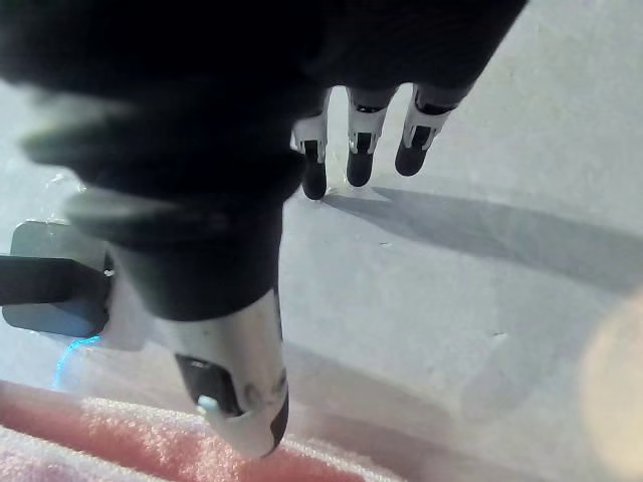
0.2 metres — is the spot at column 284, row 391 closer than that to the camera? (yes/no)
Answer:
yes
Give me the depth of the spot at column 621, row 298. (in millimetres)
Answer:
172 millimetres
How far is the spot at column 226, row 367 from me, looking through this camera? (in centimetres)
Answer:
7.1 centimetres
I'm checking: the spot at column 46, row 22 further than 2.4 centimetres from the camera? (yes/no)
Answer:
yes
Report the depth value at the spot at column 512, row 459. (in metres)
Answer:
0.164 metres
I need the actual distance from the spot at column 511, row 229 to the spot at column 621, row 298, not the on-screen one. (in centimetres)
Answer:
7.2 centimetres
